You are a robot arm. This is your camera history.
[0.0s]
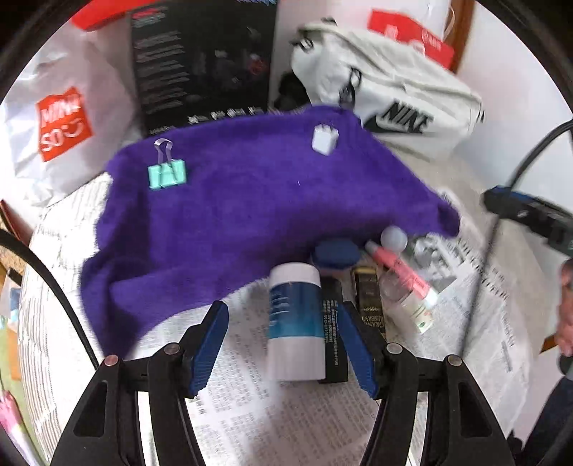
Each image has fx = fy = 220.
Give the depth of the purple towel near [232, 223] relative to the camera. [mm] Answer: Estimated at 193 millimetres.
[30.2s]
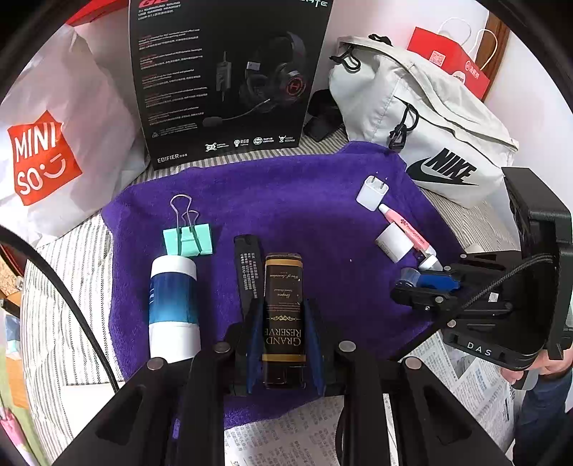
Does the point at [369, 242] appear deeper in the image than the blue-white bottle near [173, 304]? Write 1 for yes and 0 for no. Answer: 1
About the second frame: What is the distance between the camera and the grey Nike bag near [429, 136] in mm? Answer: Estimated at 214 millimetres.
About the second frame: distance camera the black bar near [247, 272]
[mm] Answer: It's about 167 millimetres away.
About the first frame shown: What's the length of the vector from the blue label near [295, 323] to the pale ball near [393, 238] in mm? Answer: It's about 120 millimetres.
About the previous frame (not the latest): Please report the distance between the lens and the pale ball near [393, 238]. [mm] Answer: Maybe 180 millimetres.
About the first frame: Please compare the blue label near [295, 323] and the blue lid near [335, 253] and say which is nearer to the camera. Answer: That's the blue label.
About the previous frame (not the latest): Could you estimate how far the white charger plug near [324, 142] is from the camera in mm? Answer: It's 259 millimetres away.
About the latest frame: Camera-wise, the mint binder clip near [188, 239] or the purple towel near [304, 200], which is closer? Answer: That would be the mint binder clip.
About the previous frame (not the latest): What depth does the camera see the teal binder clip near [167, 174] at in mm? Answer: It's about 207 millimetres away.
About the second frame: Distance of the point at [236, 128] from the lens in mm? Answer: 238 millimetres.
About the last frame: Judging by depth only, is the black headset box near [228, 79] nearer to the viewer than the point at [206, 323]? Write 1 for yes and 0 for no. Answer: 0
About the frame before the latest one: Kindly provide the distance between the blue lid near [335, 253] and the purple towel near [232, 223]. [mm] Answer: Approximately 95 millimetres.
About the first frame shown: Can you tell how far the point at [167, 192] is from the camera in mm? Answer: 207 millimetres from the camera.
